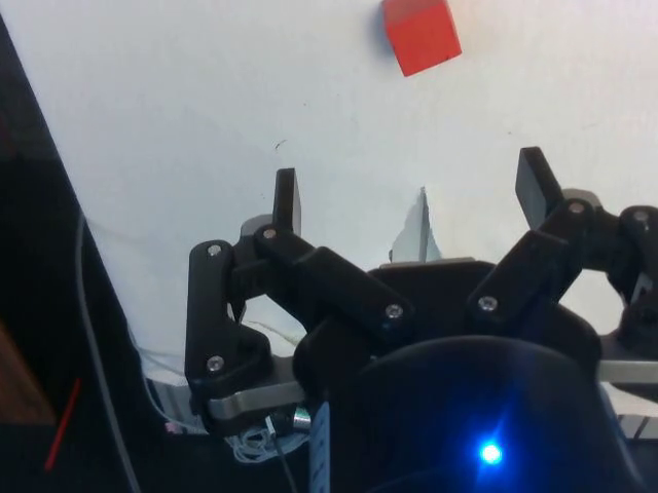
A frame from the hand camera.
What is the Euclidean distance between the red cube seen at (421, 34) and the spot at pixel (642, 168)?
Around 29.1 centimetres

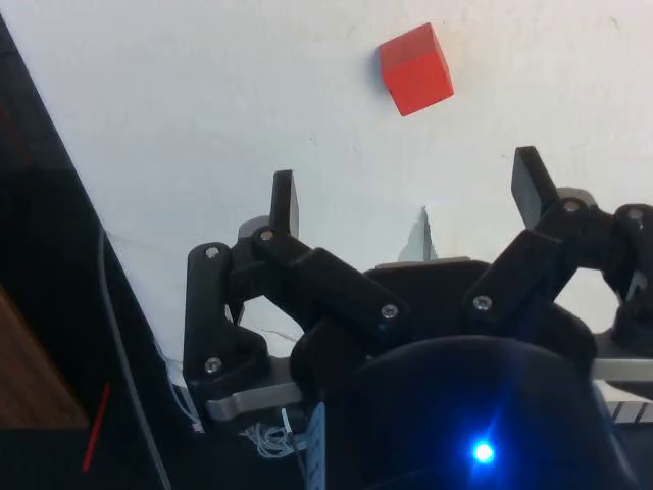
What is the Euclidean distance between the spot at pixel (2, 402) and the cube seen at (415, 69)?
Around 94.6 centimetres

